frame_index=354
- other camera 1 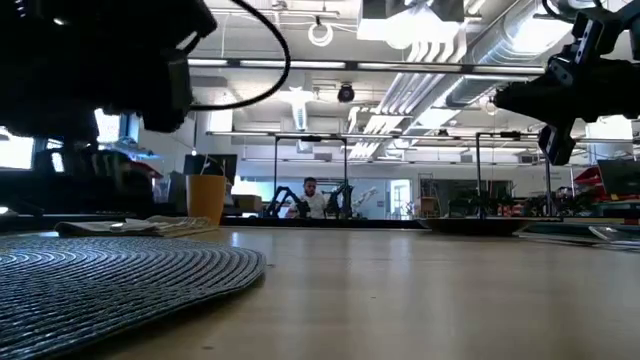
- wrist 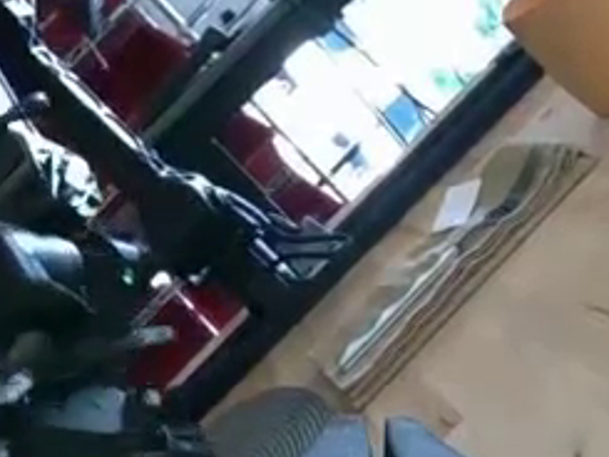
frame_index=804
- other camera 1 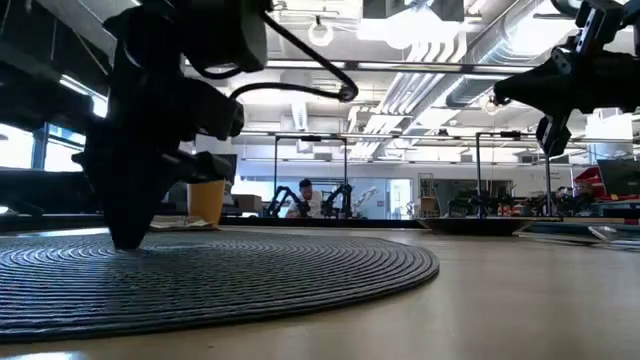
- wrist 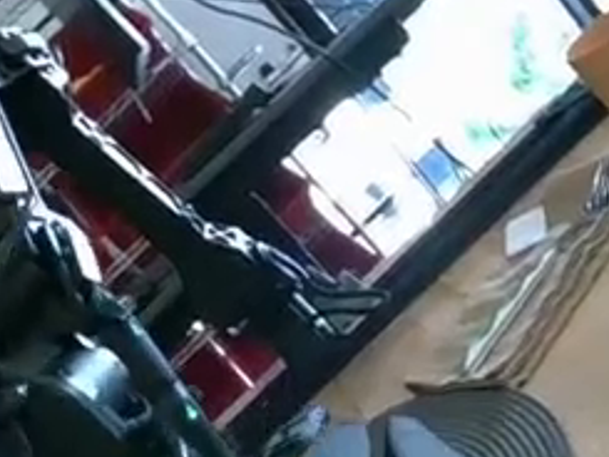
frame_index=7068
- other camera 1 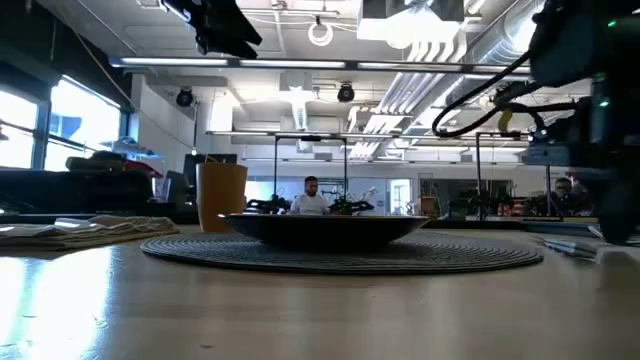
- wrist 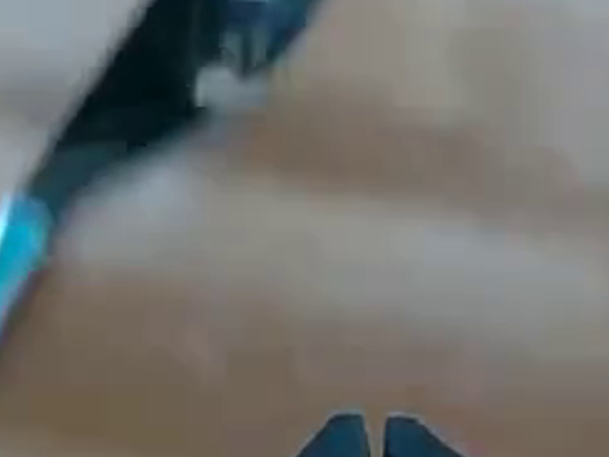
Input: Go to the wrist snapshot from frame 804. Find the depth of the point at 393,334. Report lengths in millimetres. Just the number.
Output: 740
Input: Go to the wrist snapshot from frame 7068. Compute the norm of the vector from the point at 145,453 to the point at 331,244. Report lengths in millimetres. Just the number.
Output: 40
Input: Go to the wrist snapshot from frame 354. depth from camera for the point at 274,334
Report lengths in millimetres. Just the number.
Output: 775
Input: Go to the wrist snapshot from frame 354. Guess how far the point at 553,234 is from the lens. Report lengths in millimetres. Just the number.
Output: 517
